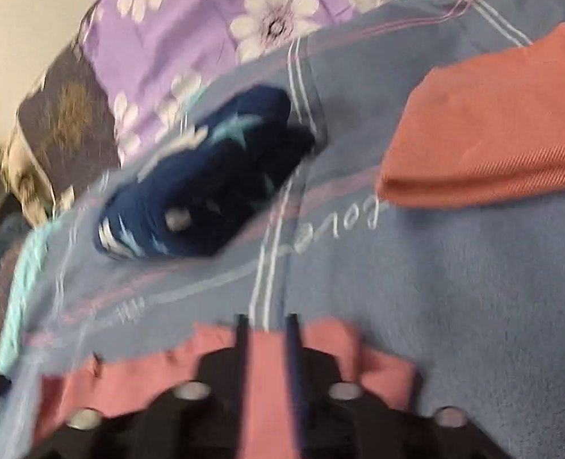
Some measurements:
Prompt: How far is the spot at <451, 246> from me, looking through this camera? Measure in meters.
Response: 0.170

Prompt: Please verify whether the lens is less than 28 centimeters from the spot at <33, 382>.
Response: no

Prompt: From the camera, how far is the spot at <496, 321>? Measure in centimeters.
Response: 13.2

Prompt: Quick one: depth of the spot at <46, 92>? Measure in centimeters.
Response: 103.2

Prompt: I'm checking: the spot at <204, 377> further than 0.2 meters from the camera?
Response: no

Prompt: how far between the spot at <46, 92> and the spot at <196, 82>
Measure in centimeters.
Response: 70.5

